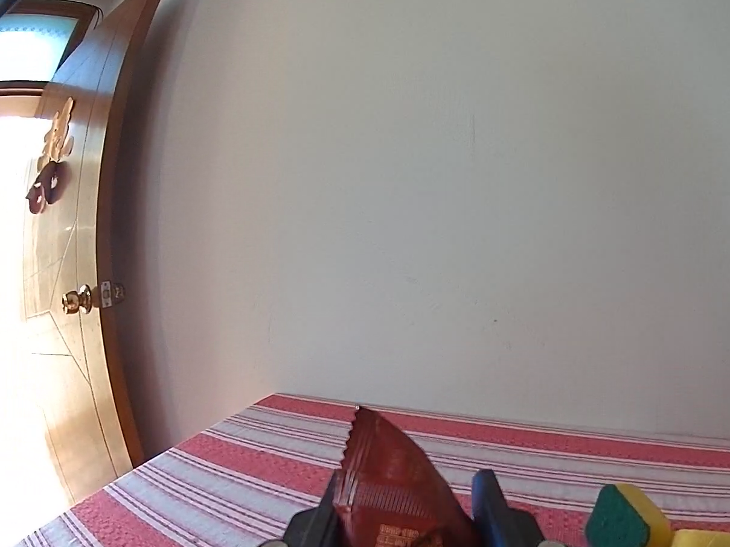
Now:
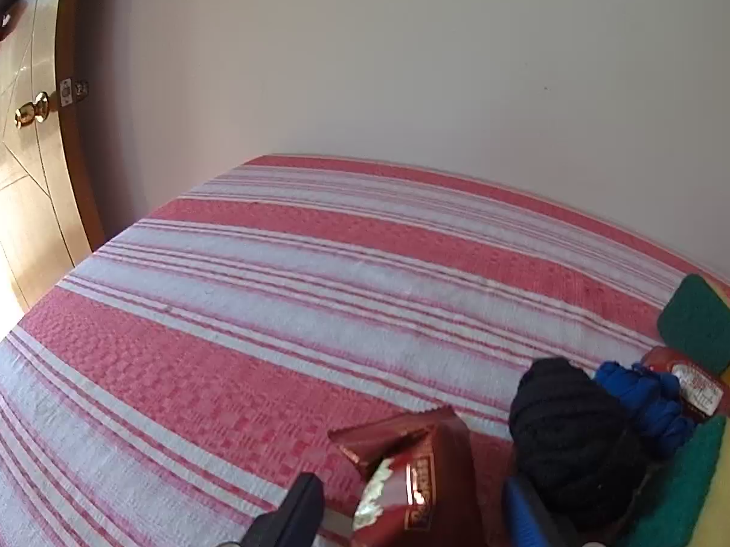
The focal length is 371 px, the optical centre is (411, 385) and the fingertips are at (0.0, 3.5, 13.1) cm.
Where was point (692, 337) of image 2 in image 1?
[608, 540]
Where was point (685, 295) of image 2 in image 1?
[602, 505]
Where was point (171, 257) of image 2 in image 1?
[197, 494]
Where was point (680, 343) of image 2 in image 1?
[600, 546]
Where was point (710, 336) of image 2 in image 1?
[621, 538]
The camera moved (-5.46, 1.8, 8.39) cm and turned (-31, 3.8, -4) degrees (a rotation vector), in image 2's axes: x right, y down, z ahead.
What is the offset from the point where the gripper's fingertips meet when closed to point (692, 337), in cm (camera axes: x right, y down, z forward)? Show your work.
In image 1: (608, 540)
Lens distortion: too large to triangulate
Estimated depth ≈ 19.0 cm
Right of the camera ≈ 18.4 cm
Down from the camera ≈ -3.1 cm
Offset = (right, down, depth) − fingertips = (18.4, -3.1, 19.0) − (0.0, 3.5, 13.1) = (18.4, -6.6, 5.9) cm
Would closing now pinch that exact spot? no
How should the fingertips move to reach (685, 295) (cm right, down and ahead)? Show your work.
In image 1: (602, 505)
Lens distortion: too large to triangulate
Estimated depth ≈ 19.5 cm
Right of the camera ≈ 18.6 cm
Down from the camera ≈ -6.1 cm
Offset = (right, down, depth) − fingertips = (18.6, -6.1, 19.5) − (0.0, 3.5, 13.1) = (18.6, -9.6, 6.4) cm
Would closing now pinch that exact spot? no
